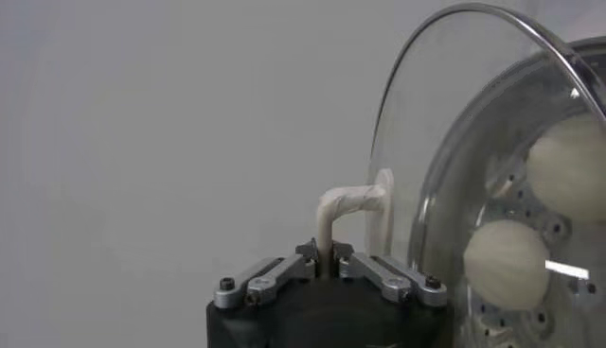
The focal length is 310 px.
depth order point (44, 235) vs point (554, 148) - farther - Point (44, 235).
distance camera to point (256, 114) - 50 centimeters.
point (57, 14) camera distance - 48 centimeters.
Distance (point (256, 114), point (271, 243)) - 21 centimeters.
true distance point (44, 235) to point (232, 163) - 29 centimeters.
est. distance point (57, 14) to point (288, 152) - 42 centimeters.
